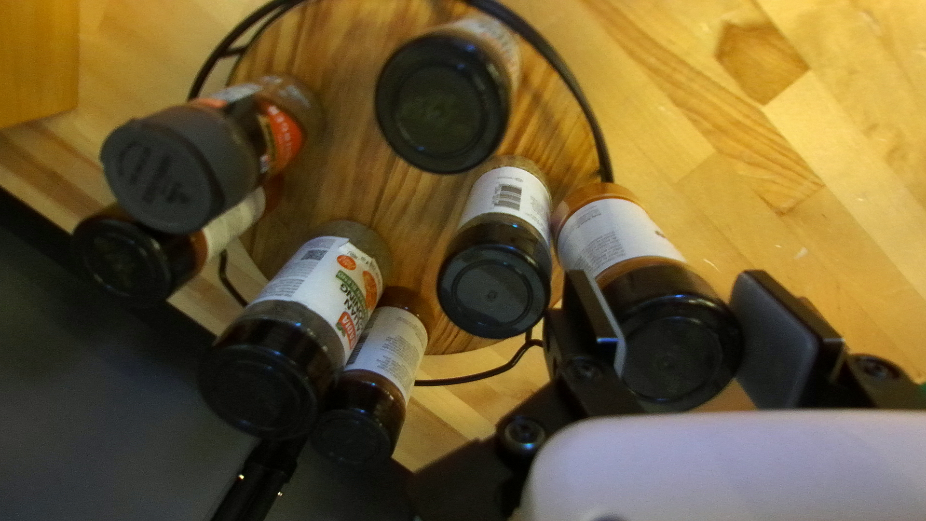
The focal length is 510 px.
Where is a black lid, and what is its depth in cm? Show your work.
Location: (442, 91)
Endpoints: (442, 34), (442, 172)
Span in pixels = 172 − 34 = 138 px
True span ≈ 4.2 cm
Distance from the camera = focal length × true span ÷ span in pixels = 510 × 4.2 ÷ 138 = 15.5 cm
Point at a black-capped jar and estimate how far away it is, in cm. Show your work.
Location: (497, 268)
Endpoints: (449, 243), (550, 250)
Span in pixels = √((550 − 449)² + (250 − 243)²) = 101 px
True span ≈ 3.8 cm
Distance from the camera = focal length × true span ÷ span in pixels = 510 × 3.8 ÷ 101 = 19.2 cm
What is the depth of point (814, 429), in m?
0.078
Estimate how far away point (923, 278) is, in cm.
30.3
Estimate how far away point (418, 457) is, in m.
0.446
